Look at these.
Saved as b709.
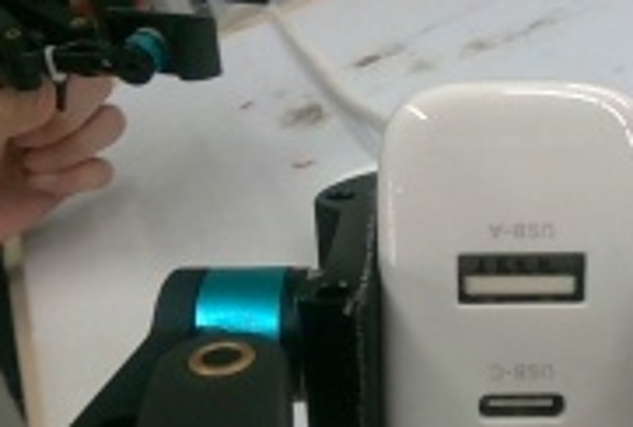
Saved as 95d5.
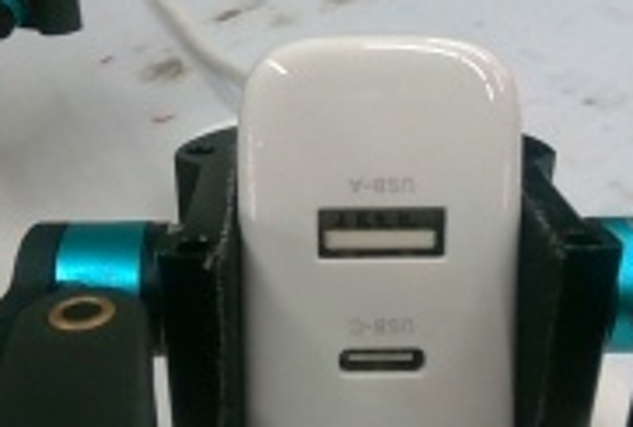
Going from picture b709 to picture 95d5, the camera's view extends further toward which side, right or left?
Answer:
Right
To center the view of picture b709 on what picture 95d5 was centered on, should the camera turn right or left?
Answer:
Right
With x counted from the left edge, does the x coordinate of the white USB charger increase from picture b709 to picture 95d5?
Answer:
No
